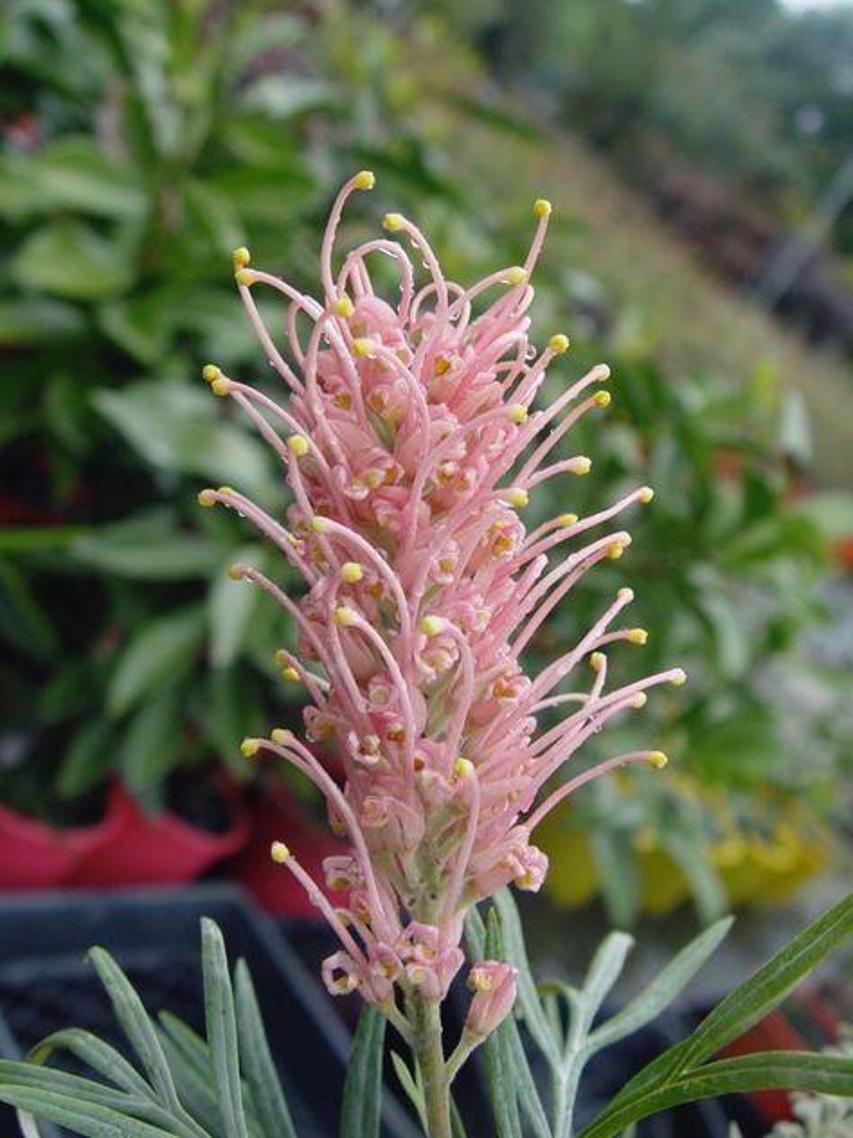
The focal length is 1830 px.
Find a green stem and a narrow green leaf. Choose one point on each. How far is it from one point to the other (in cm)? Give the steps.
Green stem: pixel (430, 1065), depth ≈ 29.6 cm
Narrow green leaf: pixel (526, 978), depth ≈ 33.1 cm
Gap across the image ≈ 1.8 cm
Depth gap = 33.1 - 29.6 = 3.5 cm
Straight-line distance = sqrt(gap across the image^2 + depth gap^2) = sqrt(1.8^2 + 3.5^2) = 3.9 cm
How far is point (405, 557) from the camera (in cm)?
28.3
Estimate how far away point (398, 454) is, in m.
0.284
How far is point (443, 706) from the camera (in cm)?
29.4
